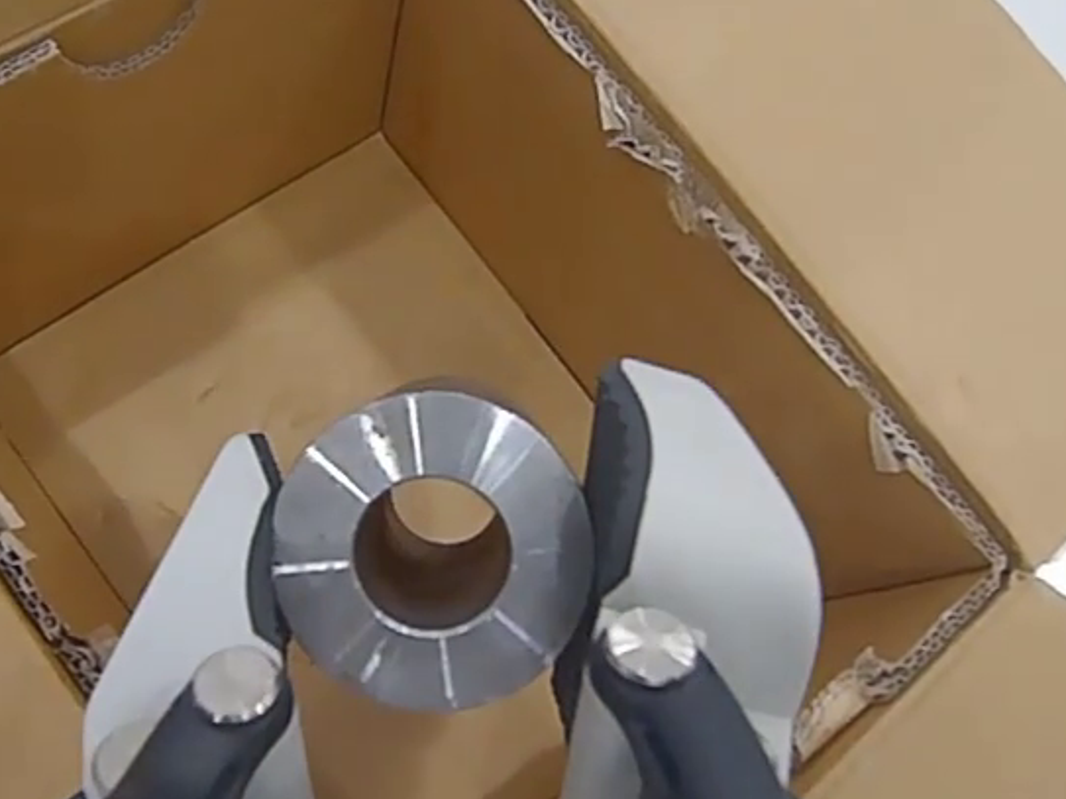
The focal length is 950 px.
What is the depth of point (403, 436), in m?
0.117
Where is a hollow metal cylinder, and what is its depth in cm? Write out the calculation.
Pixel: (450, 619)
Endpoints: (432, 389), (432, 709)
Apparent size = 709 - 389 = 320 px
Actual size ~ 3.8 cm
Depth = focal length * actual size / apparent size = 950 * 3.8 / 320 = 11.3 cm
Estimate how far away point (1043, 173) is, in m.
0.306
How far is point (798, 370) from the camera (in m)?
0.309
